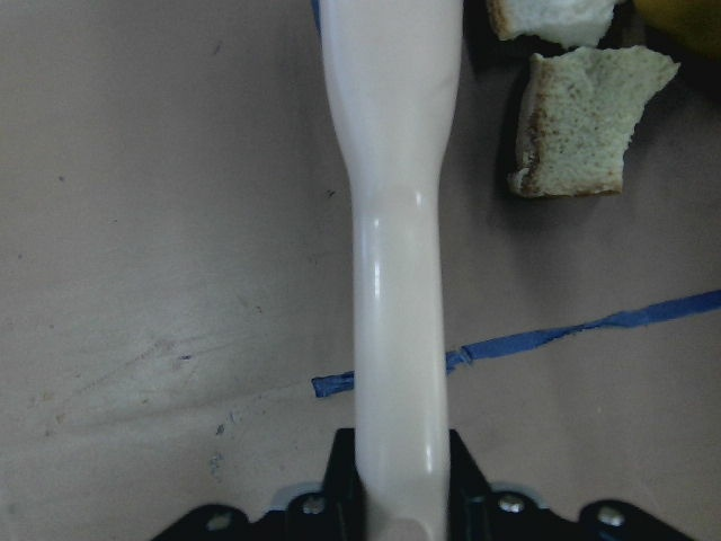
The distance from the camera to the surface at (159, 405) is 288 mm.
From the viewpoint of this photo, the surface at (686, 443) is 276 mm away.
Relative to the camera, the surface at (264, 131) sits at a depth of 264 mm.
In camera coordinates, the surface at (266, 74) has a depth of 260 mm.
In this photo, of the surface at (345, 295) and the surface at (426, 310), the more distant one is the surface at (345, 295).
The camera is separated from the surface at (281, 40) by 257 mm.
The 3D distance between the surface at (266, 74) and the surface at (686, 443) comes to 290 mm.
